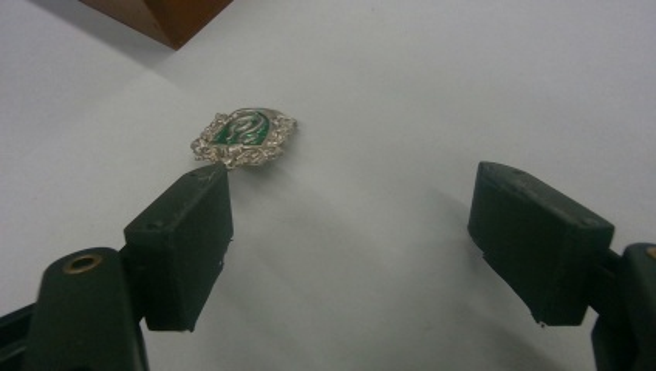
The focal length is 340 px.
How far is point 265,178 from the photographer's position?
0.12m

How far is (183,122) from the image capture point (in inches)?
5.47

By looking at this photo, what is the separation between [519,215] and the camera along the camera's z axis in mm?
75

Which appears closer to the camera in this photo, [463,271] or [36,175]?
[463,271]

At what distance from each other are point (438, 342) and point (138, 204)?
4.43 inches

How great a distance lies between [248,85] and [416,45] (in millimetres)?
75

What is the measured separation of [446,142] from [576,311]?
0.07 meters

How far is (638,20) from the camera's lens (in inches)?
5.39

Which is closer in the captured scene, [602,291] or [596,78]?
[602,291]

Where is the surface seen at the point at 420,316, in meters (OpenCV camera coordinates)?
(0.027, 0.039, 0.099)

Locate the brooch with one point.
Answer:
(243, 136)

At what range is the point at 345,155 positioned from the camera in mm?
125

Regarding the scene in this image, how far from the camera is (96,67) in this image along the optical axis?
159 mm

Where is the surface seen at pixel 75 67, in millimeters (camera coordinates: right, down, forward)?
(-121, -57, 160)

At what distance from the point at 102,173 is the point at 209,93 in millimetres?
53

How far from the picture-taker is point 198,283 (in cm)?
7.3

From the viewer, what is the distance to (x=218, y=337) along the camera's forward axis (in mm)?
102

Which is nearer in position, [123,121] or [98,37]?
[123,121]
